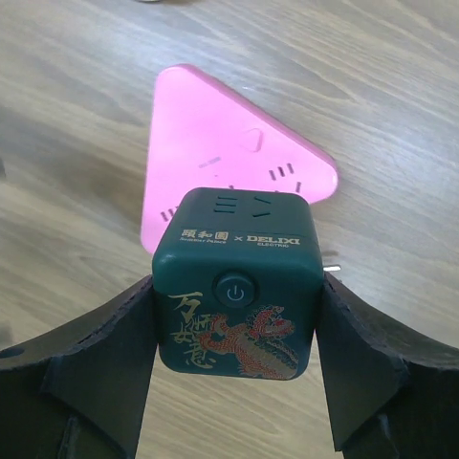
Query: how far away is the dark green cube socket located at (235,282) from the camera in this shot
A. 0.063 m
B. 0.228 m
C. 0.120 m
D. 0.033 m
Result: C
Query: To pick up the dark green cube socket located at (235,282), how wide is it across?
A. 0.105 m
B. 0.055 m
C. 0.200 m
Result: B
